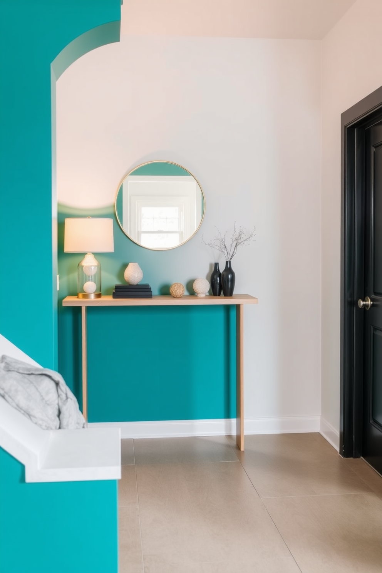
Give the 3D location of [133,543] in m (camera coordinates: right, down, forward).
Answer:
(-0.24, 1.10, 2.24)

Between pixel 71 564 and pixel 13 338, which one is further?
pixel 13 338

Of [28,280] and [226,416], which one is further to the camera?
[226,416]

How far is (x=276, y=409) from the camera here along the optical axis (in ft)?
12.0

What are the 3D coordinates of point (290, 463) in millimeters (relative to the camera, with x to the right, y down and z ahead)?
(594, 1051, 3113)

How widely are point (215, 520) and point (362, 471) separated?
1.03 metres

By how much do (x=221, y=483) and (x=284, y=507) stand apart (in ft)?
1.33

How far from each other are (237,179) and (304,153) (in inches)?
19.6

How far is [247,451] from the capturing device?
331 cm

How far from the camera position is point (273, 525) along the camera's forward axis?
7.83ft

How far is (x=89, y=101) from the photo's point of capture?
3.43 meters

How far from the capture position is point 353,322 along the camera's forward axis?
318 cm

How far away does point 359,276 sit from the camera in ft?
10.3

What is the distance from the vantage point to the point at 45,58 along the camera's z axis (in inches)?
82.3

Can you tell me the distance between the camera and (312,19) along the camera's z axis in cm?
323

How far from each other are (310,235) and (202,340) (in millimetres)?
1046

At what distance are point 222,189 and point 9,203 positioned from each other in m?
1.78

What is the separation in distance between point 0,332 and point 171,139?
1.95 m

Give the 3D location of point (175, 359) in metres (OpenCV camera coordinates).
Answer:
(-0.11, 0.50, 3.58)

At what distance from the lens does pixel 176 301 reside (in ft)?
10.5

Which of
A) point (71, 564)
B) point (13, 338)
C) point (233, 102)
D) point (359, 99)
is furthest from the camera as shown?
point (233, 102)

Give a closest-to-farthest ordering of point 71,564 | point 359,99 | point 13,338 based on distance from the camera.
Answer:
1. point 71,564
2. point 13,338
3. point 359,99

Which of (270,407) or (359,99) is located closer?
(359,99)
